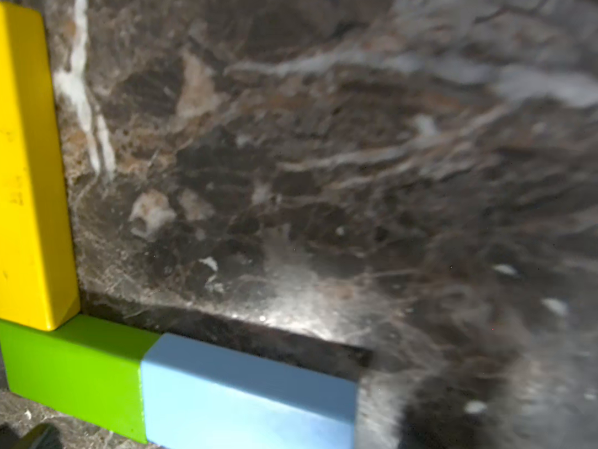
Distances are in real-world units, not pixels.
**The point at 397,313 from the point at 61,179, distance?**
102mm.

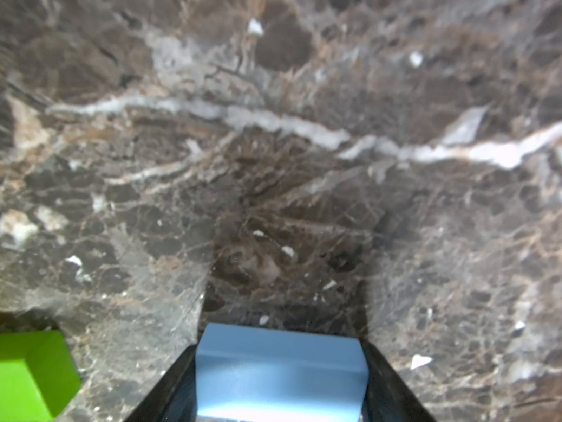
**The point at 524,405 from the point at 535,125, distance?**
108mm.

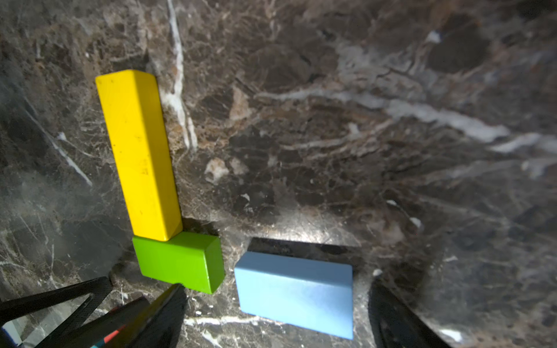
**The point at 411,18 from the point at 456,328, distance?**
122mm.

